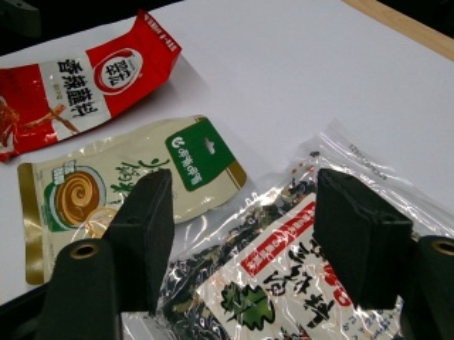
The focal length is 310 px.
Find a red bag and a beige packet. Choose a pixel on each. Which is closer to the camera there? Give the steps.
Red bag: pixel (60, 95), depth ~ 34.7 cm
Beige packet: pixel (77, 186), depth ~ 26.4 cm
Depths: 26.4 < 34.7
Answer: beige packet
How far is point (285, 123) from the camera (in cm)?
31.3
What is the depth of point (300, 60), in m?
0.376
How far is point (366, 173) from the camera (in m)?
0.267
